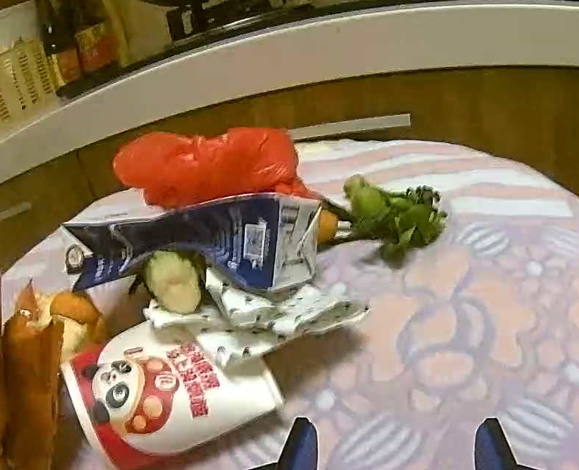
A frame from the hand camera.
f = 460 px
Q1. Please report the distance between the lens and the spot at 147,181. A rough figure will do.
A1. 28 centimetres.

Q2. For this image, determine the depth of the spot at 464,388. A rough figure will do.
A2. 15 centimetres.

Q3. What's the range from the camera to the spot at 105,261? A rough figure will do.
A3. 22 centimetres.

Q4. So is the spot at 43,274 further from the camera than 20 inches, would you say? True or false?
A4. False.

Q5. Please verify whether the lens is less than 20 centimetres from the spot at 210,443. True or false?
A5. True.

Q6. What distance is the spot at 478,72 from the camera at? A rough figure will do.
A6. 33 centimetres.

